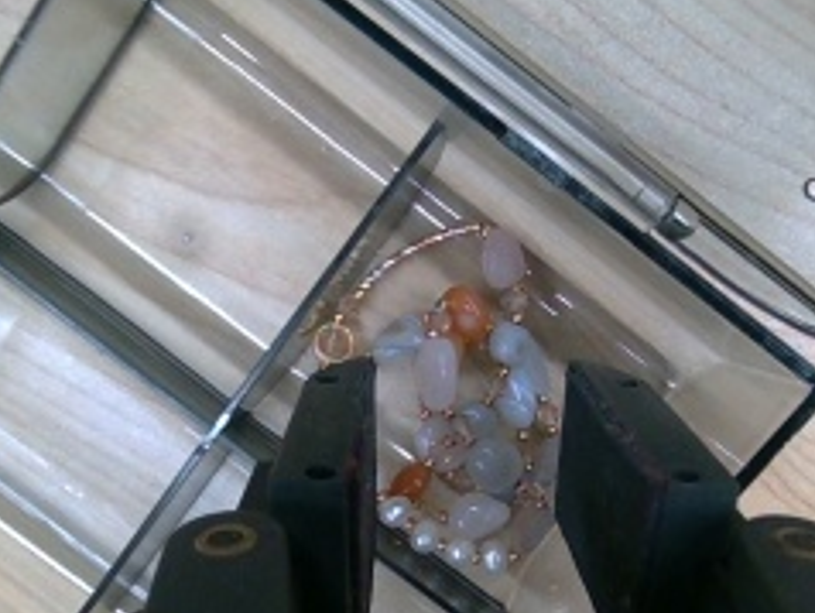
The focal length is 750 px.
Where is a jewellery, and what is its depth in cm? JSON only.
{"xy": [464, 498], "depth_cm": 14.4}
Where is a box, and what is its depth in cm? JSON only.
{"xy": [49, 200], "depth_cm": 14.2}
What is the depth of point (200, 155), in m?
0.139
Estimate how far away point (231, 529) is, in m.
0.072
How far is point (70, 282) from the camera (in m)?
0.145
